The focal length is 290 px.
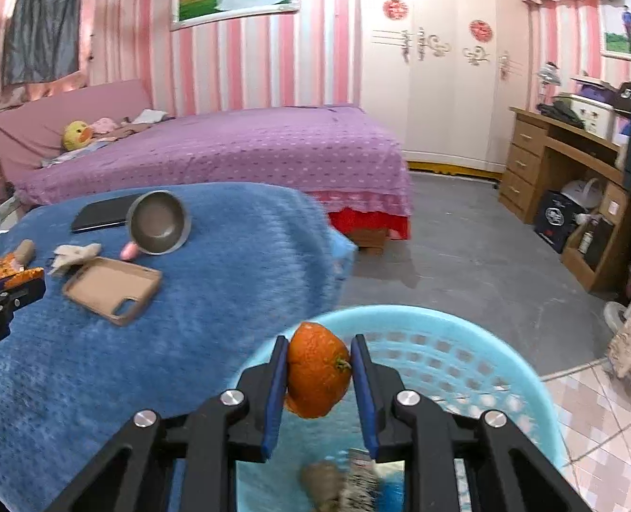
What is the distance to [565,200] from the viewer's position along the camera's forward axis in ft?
3.997

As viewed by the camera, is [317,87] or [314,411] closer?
[314,411]

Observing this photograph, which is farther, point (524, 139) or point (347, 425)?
point (524, 139)

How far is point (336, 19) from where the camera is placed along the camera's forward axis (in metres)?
2.121

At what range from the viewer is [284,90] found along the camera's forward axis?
254.6 centimetres

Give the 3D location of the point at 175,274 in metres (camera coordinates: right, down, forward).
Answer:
(-0.150, 0.019, 0.289)

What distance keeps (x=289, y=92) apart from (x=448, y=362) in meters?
2.903

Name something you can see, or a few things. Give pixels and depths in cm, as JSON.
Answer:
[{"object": "light blue plastic basket", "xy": [484, 363], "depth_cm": 21.8}, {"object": "grey floor", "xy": [484, 249], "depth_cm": 129.7}]

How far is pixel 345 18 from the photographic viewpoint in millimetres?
2110

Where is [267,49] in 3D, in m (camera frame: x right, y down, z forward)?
(-0.465, -2.020, 2.308)

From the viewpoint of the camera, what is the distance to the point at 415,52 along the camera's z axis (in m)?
1.792

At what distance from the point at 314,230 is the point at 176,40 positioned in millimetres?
3154

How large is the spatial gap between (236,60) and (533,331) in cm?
313.2

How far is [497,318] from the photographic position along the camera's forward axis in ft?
2.951

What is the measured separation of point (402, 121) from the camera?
212.3 cm

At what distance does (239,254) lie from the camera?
325 mm

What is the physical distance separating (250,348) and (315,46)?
2.937m

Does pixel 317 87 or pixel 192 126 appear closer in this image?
pixel 192 126
